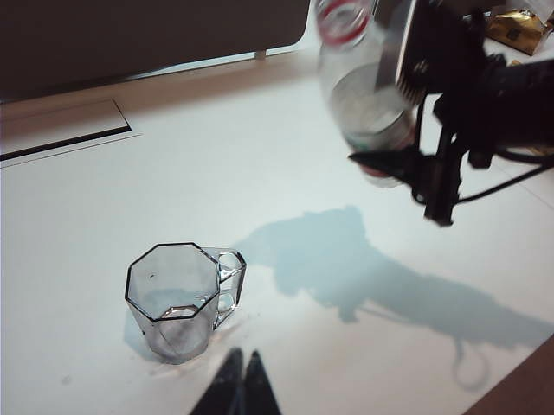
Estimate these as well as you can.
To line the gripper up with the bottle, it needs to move 0.073 meters to the right.
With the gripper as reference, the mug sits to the left.
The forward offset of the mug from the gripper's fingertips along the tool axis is 0.257 meters.
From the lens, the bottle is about 0.293 meters away.
